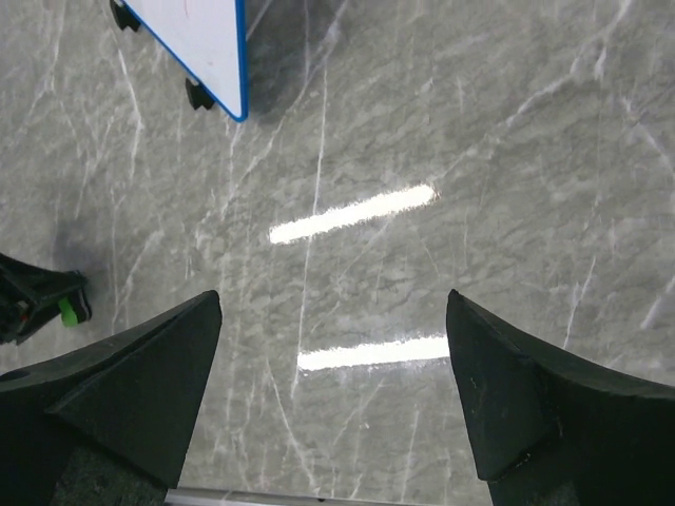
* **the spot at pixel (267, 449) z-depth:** 44 centimeters.
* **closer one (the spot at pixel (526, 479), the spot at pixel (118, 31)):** The spot at pixel (526, 479).
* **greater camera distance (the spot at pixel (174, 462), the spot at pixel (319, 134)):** The spot at pixel (319, 134).
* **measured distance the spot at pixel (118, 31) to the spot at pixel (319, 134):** 31 centimeters.
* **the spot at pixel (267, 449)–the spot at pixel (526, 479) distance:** 42 centimeters.
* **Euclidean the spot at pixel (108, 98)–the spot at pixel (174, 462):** 53 centimeters.
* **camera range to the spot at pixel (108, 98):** 51 centimeters.
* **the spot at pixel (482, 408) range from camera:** 11 centimeters.
